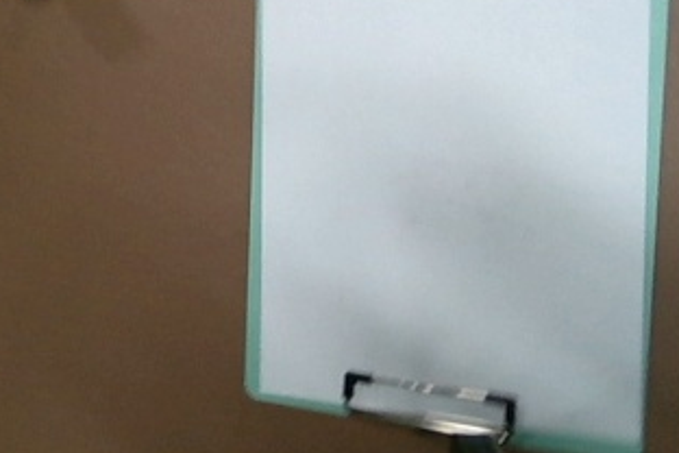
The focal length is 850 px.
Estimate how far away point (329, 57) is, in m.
0.485
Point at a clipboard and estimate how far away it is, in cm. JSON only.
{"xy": [460, 53], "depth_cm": 45.5}
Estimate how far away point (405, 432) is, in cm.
47.6
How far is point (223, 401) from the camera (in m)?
0.521
